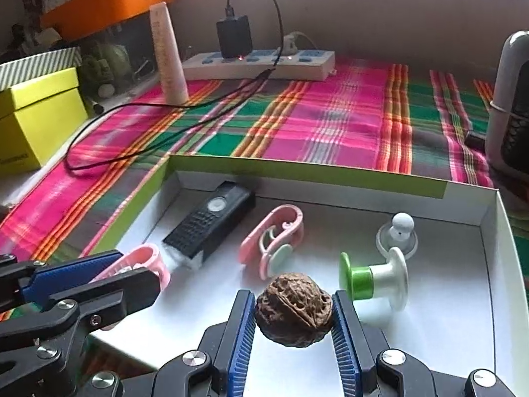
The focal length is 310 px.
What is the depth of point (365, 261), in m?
0.179
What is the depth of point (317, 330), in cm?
10.1
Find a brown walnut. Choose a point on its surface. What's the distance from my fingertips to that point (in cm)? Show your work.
Where the fingertips would meet: at (291, 307), depth ≈ 12.9 cm
Brown walnut: at (294, 310), depth ≈ 10.2 cm
Ahead = object depth - fingertip depth = 10.2 - 12.9 = -2.7 cm
Right of the fingertips ≈ 0.1 cm
Down from the fingertips ≈ -0.7 cm
Total distance = sqrt(ahead^2 + right^2 + down^2) = sqrt((-2.7)^2 + 0.1^2 + (-0.7)^2) = 2.8 cm
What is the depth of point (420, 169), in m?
0.236
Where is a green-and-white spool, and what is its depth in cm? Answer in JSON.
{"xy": [374, 280], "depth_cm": 14.1}
